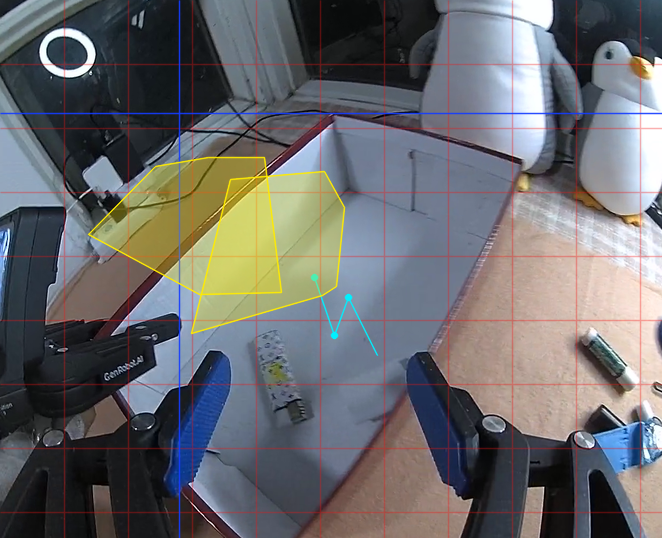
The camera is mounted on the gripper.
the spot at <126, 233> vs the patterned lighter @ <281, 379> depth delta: 15.7 cm.
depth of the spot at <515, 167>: 22.3 cm.
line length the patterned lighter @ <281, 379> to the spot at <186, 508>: 14.1 cm.
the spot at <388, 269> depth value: 30.3 cm.
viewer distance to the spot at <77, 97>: 33.8 cm.
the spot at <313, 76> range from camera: 57.4 cm.
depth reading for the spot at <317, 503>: 19.1 cm.
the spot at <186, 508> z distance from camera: 19.5 cm.
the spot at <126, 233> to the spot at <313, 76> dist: 45.3 cm.
